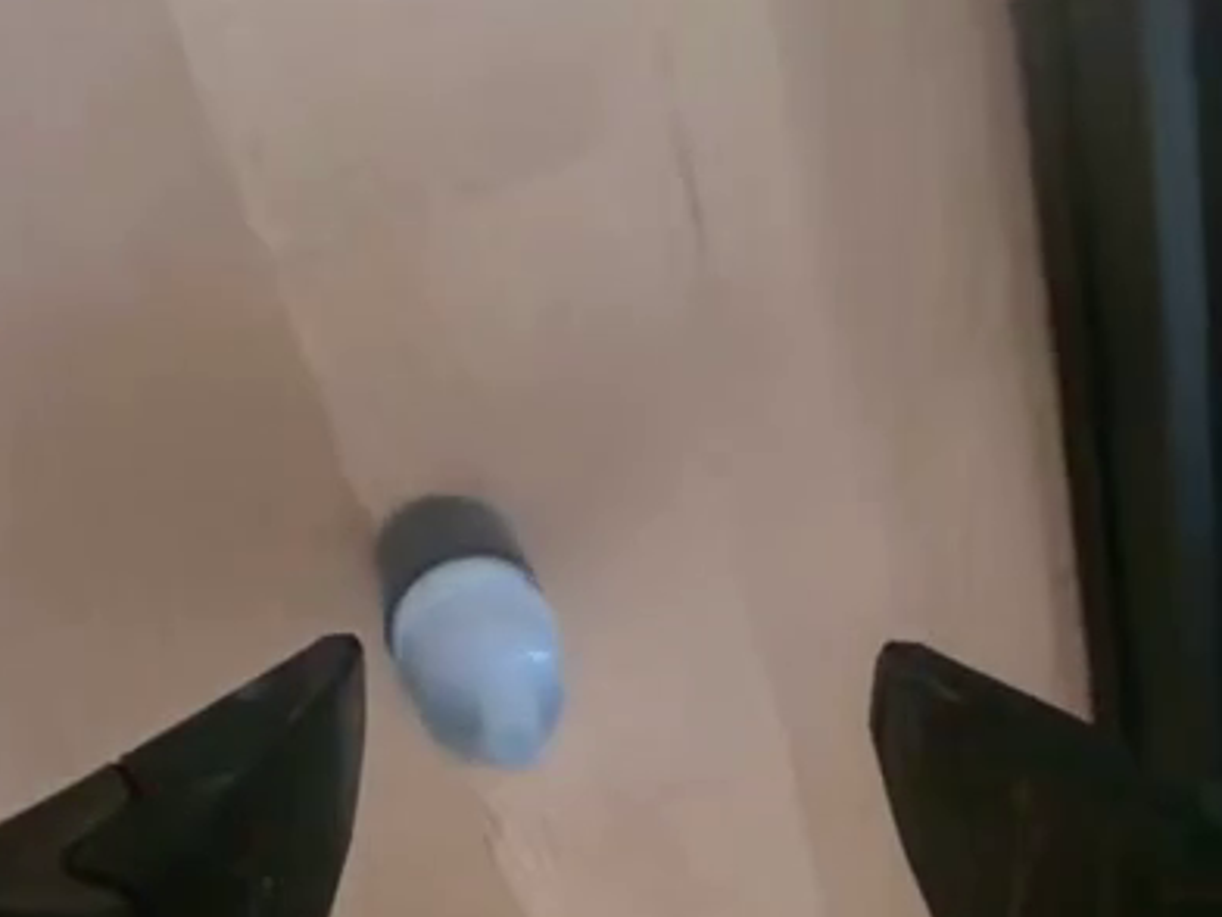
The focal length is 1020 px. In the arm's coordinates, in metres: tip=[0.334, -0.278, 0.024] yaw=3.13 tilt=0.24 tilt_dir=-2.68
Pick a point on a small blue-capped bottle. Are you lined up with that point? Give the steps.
Small blue-capped bottle: pixel (469, 653)
Going straight down, the gripper lands at: (569, 626)
Gap right in the image: about -0.016 m
Gap up in the image: about 0.004 m
Image right, in the arm's axes = (cos(yaw), sin(yaw)) = (cos(3.13), sin(3.13)) = (-1.000, 0.012)
Image up, in the arm's axes = (-sin(yaw), cos(yaw)) = (-0.012, -1.000)
Move = gap right * image right + gap up * image up = -0.016 * (-1.000, 0.012) + 0.004 * (-0.012, -1.000) = (0.016, -0.004) m
Target = tip + move = (0.334, -0.278) + (0.016, -0.004) = (0.350, -0.282) m
Length of the move = sqrt(0.016^2 + (-0.004)^2) = 0.016 m
Lined up (within 0.02 m)? 0.016 < 0.02, so yes
